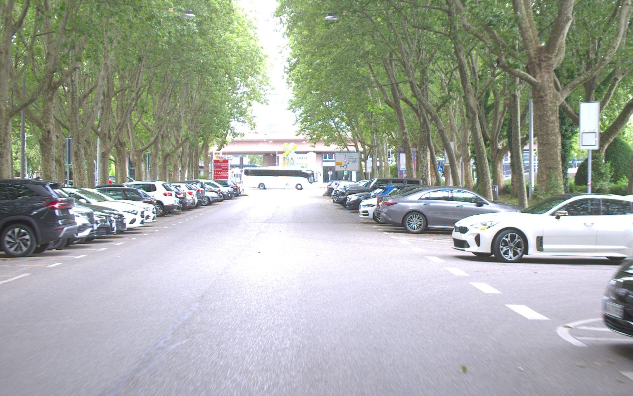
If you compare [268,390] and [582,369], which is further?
[582,369]

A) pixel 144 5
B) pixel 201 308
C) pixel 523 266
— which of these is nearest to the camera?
pixel 201 308

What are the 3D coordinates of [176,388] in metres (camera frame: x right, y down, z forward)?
(-1.01, 1.42, 8.29)

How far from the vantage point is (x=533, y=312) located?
1352cm

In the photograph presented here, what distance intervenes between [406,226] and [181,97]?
148 ft

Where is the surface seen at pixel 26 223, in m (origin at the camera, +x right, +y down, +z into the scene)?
(-6.07, 0.62, 23.80)

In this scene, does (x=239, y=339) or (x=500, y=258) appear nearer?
(x=239, y=339)

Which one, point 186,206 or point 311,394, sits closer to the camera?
point 311,394

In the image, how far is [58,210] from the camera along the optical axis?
23471 millimetres

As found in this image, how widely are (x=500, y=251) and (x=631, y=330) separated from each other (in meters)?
11.9

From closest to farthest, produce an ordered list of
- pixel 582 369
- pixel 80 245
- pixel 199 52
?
pixel 582 369 < pixel 80 245 < pixel 199 52

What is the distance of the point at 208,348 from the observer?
33.4ft

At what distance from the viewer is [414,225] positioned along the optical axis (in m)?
33.3

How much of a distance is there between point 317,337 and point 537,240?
11602mm

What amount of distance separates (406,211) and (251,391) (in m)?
25.5

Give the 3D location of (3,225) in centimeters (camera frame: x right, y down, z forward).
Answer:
(-644, 64, 2343)

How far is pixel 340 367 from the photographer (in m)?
9.27

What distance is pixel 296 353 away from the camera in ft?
32.9

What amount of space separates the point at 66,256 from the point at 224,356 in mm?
14784

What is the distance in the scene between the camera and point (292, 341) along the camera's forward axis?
10.7m

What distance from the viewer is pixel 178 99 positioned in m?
76.2

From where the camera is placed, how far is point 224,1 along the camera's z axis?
6854cm

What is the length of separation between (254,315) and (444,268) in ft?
25.9
